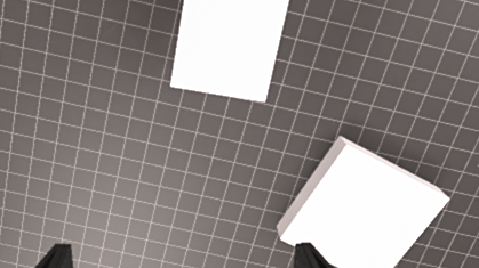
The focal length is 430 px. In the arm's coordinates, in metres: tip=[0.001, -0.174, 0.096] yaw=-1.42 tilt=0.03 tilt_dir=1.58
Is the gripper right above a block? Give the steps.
Block: pixel (230, 27)
Where the gripper would land: (187, 171)
Error right in the image ≈ 0.012 m
Error up in the image ≈ 0.062 m
Image right, in the arm's axes = (cos(yaw), sin(yaw)) = (cos(-1.42), sin(-1.42)) = (0.150, -0.989)
Image up, in the arm's axes = (-sin(yaw), cos(yaw)) = (0.989, 0.150)
Move = error right * image right + error up * image up = 0.012 * (0.150, -0.989) + 0.062 * (0.989, 0.150) = (0.063, -0.003) m
New position = tip + move = (0.001, -0.174) + (0.063, -0.003) = (0.064, -0.177) m
Length of the move = sqrt(0.063^2 + (-0.003)^2) = 0.063 m
Lined up (within 0.02 m)? 0.063 >= 0.02, so no
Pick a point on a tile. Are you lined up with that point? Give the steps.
Tile: pixel (360, 211)
Where the gripper would land: (187, 171)
Error right in the image ≈ 0.066 m
Error up in the image ≈ -0.012 m
Image right, in the arm's axes = (cos(yaw), sin(yaw)) = (cos(-1.42), sin(-1.42)) = (0.150, -0.989)
Image up, in the arm's axes = (-sin(yaw), cos(yaw)) = (0.989, 0.150)
Move = error right * image right + error up * image up = 0.066 * (0.150, -0.989) + (-0.012) * (0.989, 0.150) = (-0.002, -0.067) m
New position = tip + move = (0.001, -0.174) + (-0.002, -0.067) = (-0.001, -0.241) m
Length of the move = sqrt((-0.002)^2 + (-0.067)^2) = 0.067 m
Lined up (within 0.02 m)? 0.067 >= 0.02, so no
